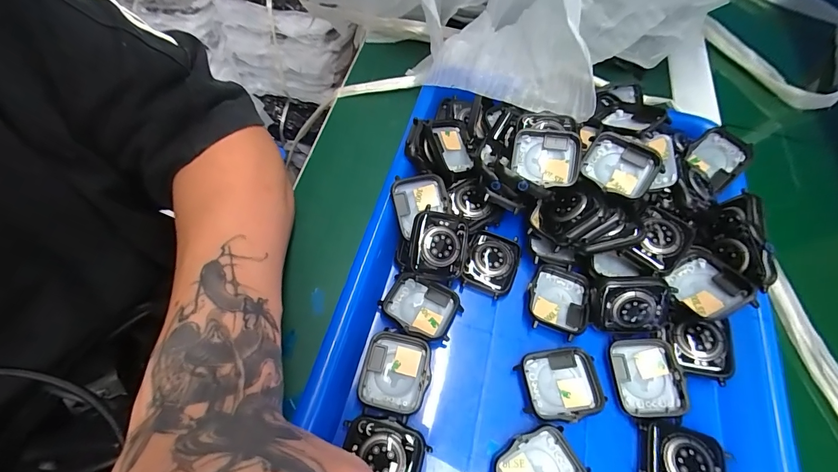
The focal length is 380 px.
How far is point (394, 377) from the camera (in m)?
0.22
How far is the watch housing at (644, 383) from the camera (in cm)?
22.6
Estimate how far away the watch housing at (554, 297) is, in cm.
24.8
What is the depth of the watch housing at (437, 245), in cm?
24.9
